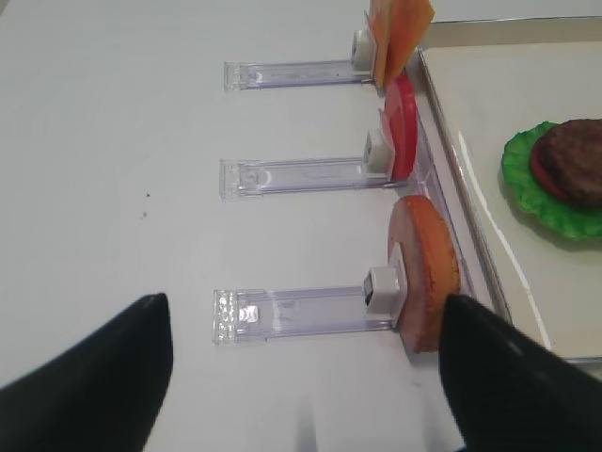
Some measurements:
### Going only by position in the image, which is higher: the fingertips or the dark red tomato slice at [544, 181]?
The dark red tomato slice at [544, 181]

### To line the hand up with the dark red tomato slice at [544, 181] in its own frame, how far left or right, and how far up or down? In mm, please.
Right 189 mm and down 44 mm

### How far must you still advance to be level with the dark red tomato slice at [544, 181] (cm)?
23.7 cm

